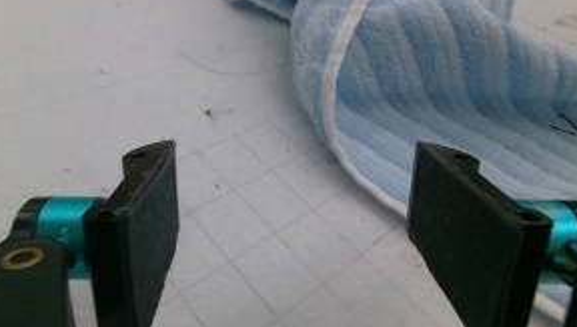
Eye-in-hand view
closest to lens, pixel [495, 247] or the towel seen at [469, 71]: Pixel [495, 247].
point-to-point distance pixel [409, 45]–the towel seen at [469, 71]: 3.3 cm.
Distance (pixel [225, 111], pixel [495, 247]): 14.2 cm.
